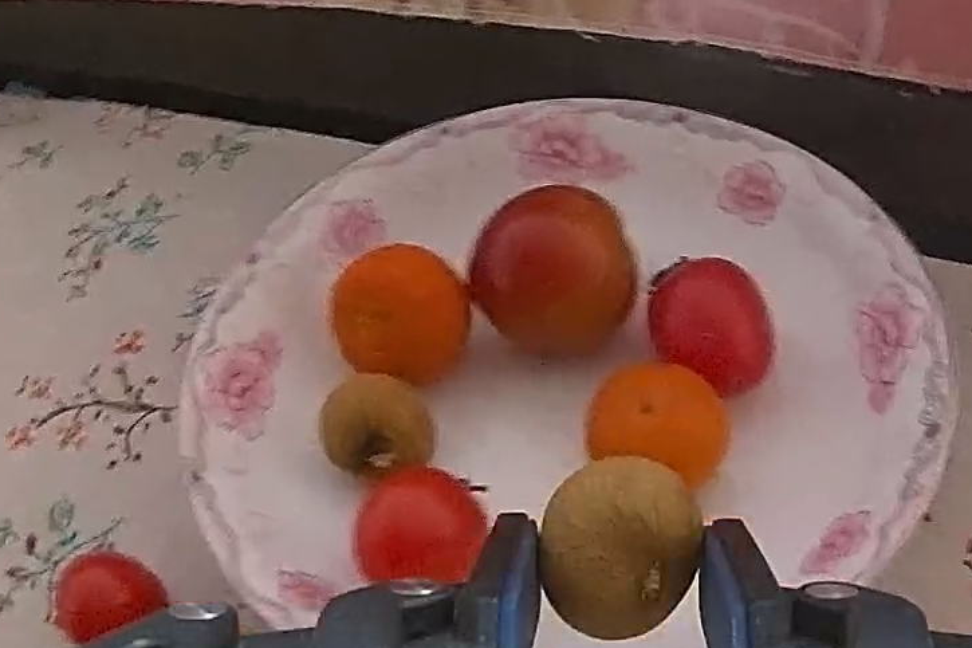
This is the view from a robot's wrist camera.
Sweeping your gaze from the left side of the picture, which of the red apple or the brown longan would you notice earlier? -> the brown longan
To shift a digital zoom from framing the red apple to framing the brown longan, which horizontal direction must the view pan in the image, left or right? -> left
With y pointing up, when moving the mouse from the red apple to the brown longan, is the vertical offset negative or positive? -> negative
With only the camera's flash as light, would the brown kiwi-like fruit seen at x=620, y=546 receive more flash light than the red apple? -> yes
